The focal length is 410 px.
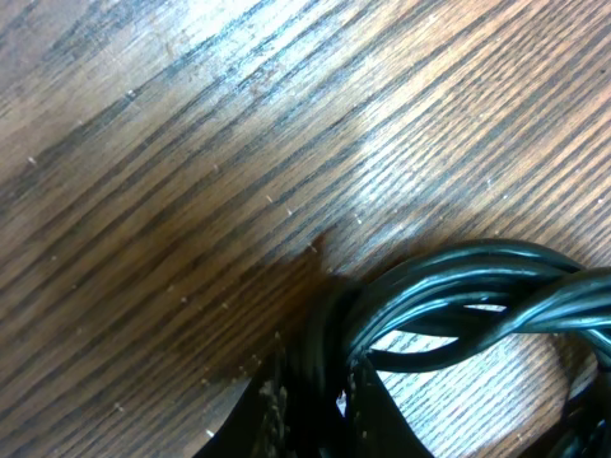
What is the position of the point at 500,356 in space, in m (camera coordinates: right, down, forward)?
(0.056, 0.036, 0.114)

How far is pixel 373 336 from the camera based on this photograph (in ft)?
0.30

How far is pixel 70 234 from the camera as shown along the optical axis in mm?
91

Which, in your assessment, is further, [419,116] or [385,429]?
[419,116]

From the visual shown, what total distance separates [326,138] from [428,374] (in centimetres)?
6.9

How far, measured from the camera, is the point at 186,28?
0.09 m

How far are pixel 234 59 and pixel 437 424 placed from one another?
109mm

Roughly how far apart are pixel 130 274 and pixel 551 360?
11.7 cm

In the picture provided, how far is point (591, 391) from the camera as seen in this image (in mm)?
117

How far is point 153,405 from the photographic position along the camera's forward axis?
0.10m

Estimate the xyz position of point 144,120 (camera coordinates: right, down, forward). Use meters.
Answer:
(-0.034, -0.023, 0.088)

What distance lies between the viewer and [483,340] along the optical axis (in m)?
0.09

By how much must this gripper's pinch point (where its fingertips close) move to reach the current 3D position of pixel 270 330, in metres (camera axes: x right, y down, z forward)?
(-0.013, -0.009, 0.007)

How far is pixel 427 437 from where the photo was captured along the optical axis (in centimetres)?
11.6

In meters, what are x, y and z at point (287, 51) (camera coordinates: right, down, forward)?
(-0.004, -0.038, 0.090)

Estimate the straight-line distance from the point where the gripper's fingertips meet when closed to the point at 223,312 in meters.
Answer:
0.03

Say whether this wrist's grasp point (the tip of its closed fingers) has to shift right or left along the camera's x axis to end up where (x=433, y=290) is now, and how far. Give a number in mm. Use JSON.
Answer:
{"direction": "right", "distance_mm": 26}

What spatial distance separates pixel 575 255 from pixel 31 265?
136 millimetres

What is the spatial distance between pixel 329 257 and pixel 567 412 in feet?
0.29

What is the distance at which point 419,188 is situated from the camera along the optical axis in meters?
0.10

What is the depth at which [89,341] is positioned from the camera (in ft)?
0.31

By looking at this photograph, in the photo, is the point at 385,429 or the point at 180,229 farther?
the point at 180,229

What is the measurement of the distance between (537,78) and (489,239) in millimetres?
42

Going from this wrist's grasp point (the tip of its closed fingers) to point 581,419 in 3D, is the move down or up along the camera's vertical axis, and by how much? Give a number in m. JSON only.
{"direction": "down", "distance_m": 0.022}
